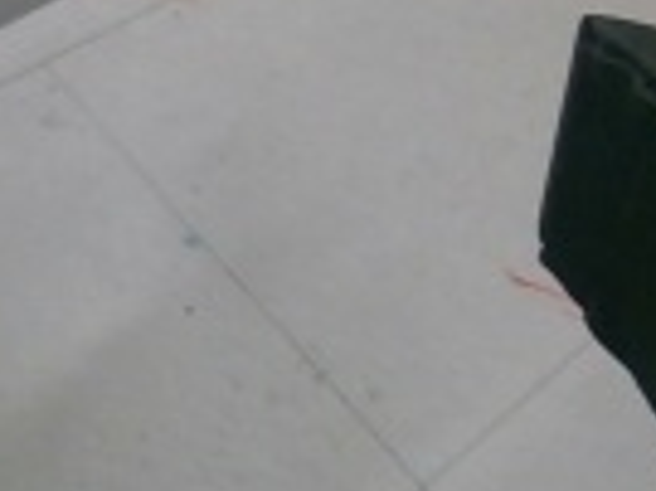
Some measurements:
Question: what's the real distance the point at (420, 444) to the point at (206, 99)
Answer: about 6.8 cm

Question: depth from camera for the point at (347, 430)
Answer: about 15.9 cm

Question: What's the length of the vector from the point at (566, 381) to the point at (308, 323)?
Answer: about 4.1 cm

